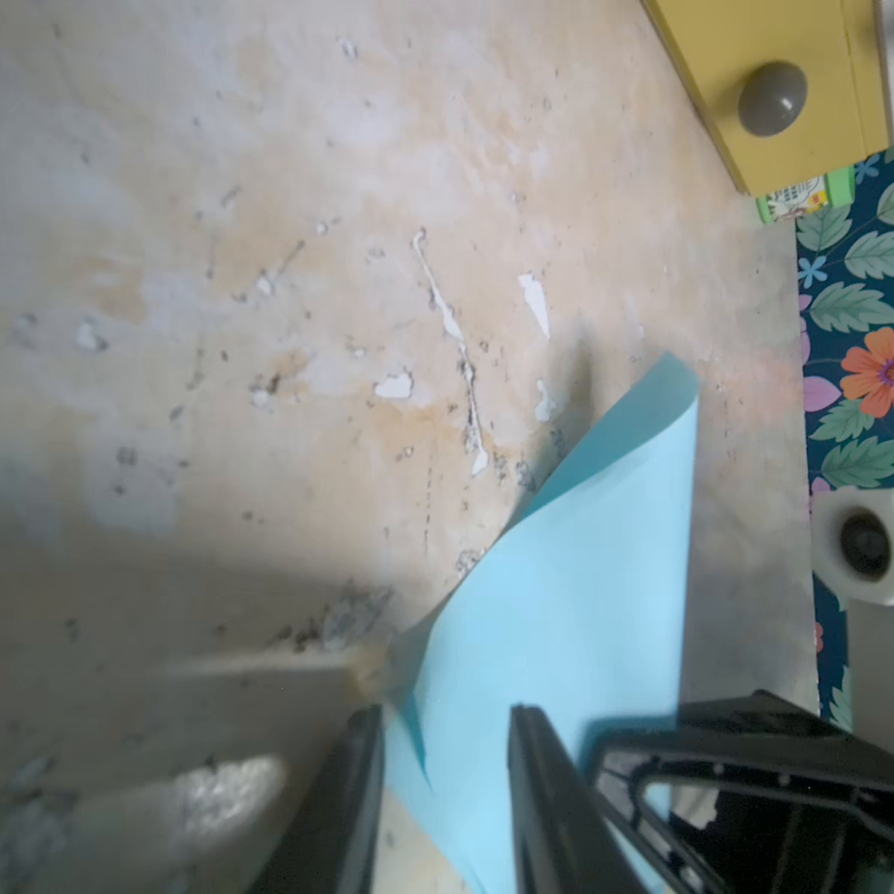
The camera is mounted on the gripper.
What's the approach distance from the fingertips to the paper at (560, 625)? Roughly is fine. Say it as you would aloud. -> thirty-five millimetres
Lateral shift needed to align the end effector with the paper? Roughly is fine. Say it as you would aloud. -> right by twenty-seven millimetres
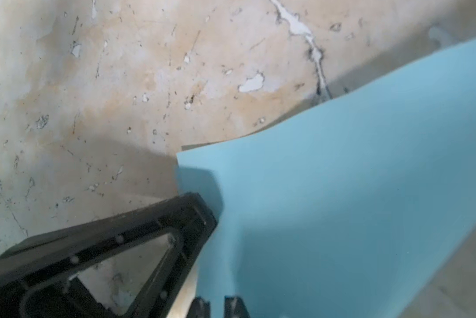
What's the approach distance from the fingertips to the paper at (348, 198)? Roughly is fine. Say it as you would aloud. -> sixteen millimetres
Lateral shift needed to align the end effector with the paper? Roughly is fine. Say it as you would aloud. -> right by forty-five millimetres
